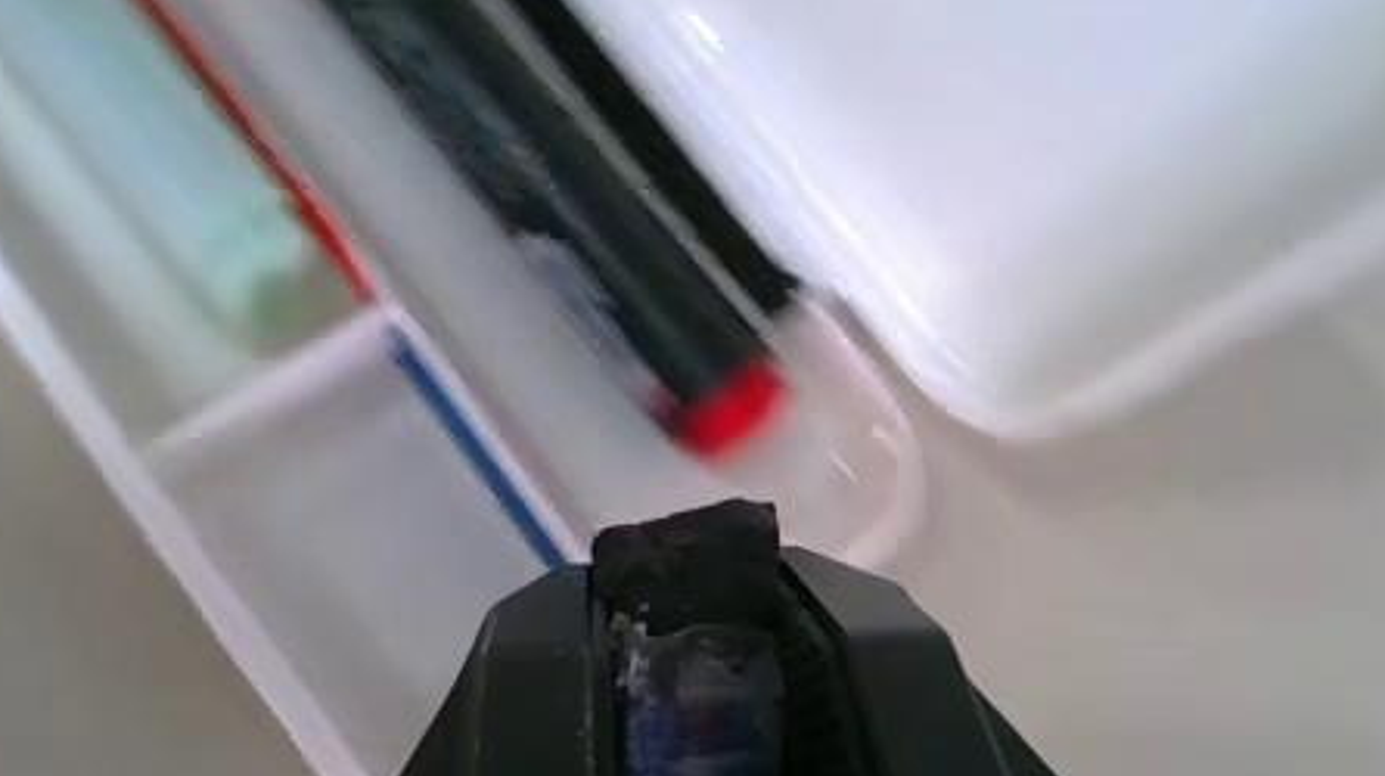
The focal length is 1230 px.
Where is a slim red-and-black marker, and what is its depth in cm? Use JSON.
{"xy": [666, 324], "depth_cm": 15.2}
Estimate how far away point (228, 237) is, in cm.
15.0
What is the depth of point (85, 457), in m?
0.148
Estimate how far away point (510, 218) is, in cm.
15.9
